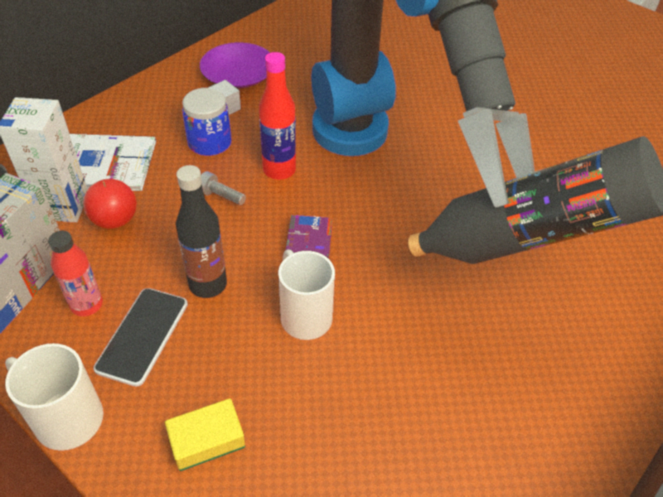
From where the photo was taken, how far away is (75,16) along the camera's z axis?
1.588 meters

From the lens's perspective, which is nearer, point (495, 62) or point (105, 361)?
point (495, 62)

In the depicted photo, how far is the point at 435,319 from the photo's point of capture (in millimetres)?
1030

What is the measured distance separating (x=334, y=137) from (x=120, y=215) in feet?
1.325

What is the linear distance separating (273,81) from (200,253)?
30.9 cm

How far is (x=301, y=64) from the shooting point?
4.761 ft

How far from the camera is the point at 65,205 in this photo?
110.6 cm

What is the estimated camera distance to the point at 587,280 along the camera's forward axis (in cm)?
108.8

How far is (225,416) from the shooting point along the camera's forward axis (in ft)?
2.874

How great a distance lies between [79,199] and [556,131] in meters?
0.890

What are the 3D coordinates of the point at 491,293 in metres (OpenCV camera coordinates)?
(0.249, 0.070, 1.065)

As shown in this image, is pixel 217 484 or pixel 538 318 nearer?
pixel 217 484

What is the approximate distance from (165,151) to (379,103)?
15.81 inches

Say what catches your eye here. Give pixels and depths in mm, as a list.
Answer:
- box (45, 154): 1025 mm
- bowl (235, 65): 1436 mm

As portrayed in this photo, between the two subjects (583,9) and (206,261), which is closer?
(206,261)

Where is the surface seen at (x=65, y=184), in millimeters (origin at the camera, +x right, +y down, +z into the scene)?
(-420, -102, 1082)

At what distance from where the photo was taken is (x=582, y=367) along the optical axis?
0.982m

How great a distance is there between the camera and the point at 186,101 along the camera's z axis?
1198 mm
